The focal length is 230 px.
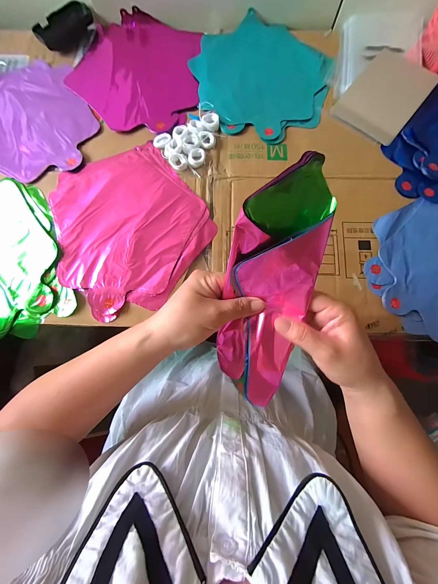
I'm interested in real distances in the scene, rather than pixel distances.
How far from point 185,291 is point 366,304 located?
27.7 centimetres

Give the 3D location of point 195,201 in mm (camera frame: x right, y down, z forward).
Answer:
(-37, -144, 373)

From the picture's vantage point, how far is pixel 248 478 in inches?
8.08

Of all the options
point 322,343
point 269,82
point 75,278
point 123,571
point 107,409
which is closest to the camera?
point 123,571

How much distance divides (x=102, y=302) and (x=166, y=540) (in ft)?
0.90

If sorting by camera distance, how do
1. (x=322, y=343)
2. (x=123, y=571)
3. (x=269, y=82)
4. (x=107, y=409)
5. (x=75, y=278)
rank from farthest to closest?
1. (x=269, y=82)
2. (x=75, y=278)
3. (x=107, y=409)
4. (x=322, y=343)
5. (x=123, y=571)

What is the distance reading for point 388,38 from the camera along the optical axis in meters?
0.46

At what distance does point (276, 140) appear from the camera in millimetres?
401

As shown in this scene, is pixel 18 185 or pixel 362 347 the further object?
pixel 18 185

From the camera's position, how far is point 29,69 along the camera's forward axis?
45.4 cm

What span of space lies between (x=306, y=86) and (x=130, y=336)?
20.31 inches

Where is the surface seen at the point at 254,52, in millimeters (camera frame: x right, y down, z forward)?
(66, -443, 434)

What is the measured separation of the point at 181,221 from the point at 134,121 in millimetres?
216

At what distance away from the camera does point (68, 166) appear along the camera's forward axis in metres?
0.39

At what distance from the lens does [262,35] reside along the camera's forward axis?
1.450 feet

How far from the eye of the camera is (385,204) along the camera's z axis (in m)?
0.37

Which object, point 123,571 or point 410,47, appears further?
point 410,47

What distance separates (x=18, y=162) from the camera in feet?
1.30

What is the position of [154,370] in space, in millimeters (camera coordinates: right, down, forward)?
(-133, 162, 485)

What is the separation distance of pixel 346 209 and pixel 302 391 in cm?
31.6

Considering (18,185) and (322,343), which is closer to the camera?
(322,343)

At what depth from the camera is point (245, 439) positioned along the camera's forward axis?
252mm

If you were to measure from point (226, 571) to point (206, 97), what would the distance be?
0.59m
